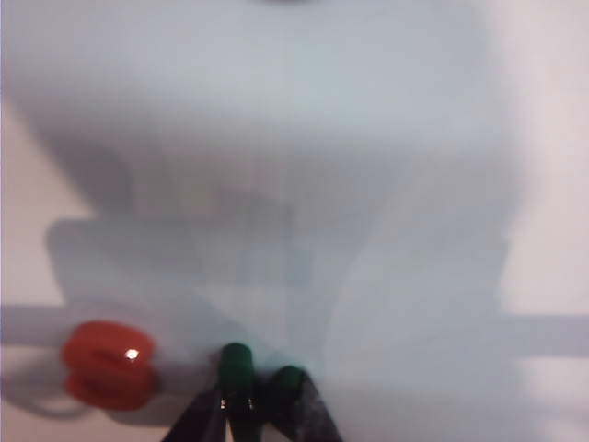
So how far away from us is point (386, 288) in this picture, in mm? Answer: 86mm
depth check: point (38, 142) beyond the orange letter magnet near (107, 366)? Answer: no
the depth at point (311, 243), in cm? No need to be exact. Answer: 8cm
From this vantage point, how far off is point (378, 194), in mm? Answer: 76mm
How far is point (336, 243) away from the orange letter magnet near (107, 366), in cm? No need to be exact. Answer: 6cm
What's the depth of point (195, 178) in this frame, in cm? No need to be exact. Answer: 7cm
